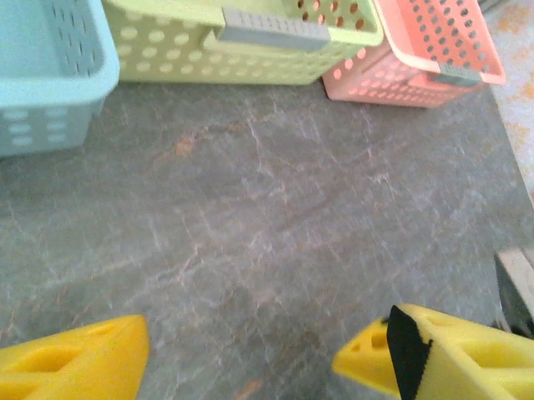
If this image were split down the middle into two tiles, which tile would lack the part of the pink basket at pixel [417, 62], left or right?
(A) right
(B) left
-> B
If the camera were level and pointing due south, would the pink basket at pixel [417, 62] be toward the east or west?
(A) west
(B) east
-> A
